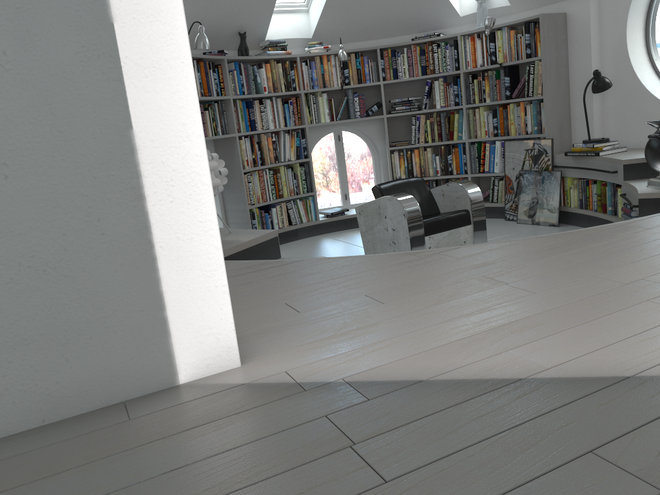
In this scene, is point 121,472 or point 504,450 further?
point 121,472

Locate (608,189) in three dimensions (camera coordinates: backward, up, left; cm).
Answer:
(-506, 36, -246)

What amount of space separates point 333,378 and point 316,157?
105 feet

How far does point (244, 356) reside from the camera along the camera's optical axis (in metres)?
1.55

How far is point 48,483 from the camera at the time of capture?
107 centimetres

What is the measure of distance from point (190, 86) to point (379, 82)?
545 cm

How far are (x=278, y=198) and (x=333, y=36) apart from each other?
2.01m

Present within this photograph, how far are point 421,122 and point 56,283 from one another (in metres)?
5.74

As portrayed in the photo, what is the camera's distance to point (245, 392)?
1339mm

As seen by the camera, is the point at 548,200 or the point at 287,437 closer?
the point at 287,437

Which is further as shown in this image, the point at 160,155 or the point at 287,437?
the point at 160,155

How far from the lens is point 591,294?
1.70m

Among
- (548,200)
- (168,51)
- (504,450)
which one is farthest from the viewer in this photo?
(548,200)

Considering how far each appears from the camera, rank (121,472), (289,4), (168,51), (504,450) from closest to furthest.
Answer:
(504,450), (121,472), (168,51), (289,4)

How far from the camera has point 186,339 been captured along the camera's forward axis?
1.42 m

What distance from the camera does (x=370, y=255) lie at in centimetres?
251

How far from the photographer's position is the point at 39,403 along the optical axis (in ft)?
4.23

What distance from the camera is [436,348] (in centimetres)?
145

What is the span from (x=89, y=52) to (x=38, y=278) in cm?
51

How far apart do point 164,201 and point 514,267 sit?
1.29 meters

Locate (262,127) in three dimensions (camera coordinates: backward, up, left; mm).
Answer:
(-6232, 1117, 742)

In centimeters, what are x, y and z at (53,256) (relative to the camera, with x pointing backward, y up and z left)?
(-127, -6, 61)

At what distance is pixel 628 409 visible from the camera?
1073 mm
